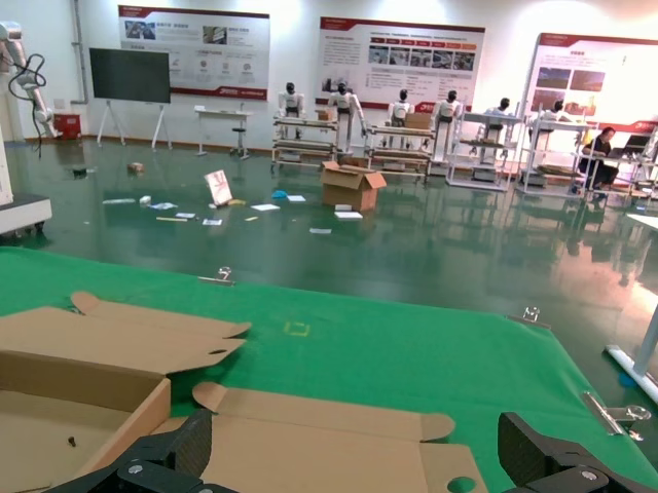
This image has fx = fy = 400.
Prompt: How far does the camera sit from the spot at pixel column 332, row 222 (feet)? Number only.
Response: 13.3

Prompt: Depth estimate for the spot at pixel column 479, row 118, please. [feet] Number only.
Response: 18.6

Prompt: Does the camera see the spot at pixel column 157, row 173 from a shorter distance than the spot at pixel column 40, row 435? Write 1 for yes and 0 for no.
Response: 0

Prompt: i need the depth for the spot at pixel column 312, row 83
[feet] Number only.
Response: 19.6

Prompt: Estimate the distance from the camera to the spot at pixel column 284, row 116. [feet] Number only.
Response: 19.7

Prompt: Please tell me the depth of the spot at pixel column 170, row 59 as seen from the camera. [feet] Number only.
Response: 19.4

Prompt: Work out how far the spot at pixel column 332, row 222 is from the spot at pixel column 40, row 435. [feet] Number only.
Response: 12.0

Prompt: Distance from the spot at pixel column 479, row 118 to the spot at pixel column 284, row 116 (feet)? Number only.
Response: 9.3

